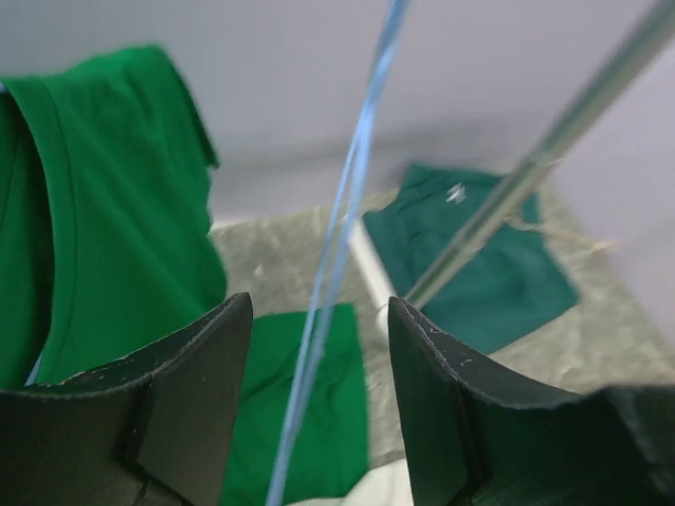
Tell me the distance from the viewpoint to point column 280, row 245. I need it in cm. roughly 64.3 cm
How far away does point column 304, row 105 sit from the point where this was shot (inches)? roughly 20.4 in
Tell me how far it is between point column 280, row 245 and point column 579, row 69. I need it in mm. roughly 543 mm
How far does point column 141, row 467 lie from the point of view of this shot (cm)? roughly 6.8 cm
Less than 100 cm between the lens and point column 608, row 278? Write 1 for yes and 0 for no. 1
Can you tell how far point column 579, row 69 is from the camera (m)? roughly 0.638 m
